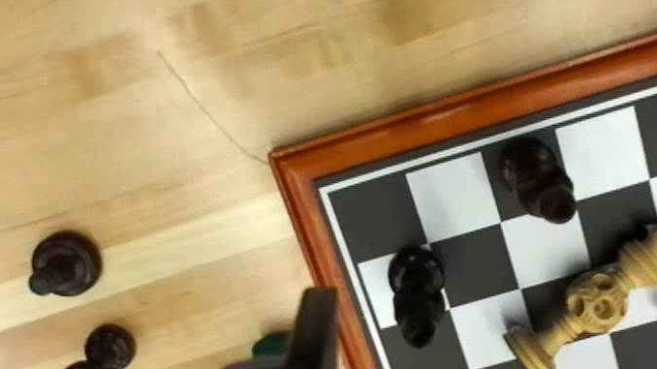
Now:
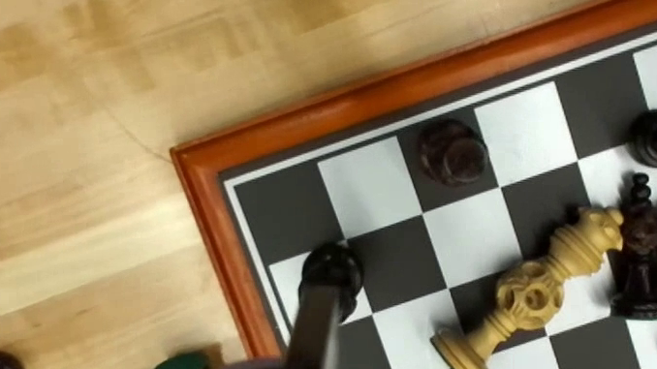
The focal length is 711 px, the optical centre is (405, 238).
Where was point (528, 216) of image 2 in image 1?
[598, 227]
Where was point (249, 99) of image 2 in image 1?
[341, 108]
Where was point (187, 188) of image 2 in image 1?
[283, 189]
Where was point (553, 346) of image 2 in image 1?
[613, 340]
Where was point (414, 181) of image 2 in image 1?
[494, 193]
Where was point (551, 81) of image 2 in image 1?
[630, 106]
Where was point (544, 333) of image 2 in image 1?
[606, 332]
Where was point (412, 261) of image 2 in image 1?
[489, 264]
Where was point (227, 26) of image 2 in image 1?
[322, 39]
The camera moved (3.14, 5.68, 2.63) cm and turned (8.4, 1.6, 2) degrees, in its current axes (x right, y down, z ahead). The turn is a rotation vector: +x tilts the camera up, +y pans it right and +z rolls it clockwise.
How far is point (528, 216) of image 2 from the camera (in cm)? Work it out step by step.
In image 1: (598, 227)
Lens distortion: small
With the camera's turn undone = (598, 227) rotated by (-8.4, -1.6, -2) degrees = (580, 325)
Parallax in y = 325 - 216 = 109 px
Pixels from centre = 325 - 238 = 87 px
Depth = (focal length × move down - pixels from centre × move ahead) / parallax = (711 × 5.68 - 87 × 2.63) / 109 = (4038.48 - 228.81) / 109 = 3809.67 / 109 = 35.0 cm
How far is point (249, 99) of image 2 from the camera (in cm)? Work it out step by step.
In image 1: (341, 108)
Lens distortion: small
With the camera's turn undone = (341, 108) rotated by (-8.4, -1.6, -2) degrees = (319, 216)
Parallax in y = 216 - 99 = 117 px
Pixels from centre = 216 - 238 = -22 px
Depth = (focal length × move down - pixels from centre × move ahead) / parallax = (711 × 5.68 - (-22) × 2.63) / 117 = (4038.48 - (-57.86)) / 117 = 4096.34 / 117 = 35.0 cm
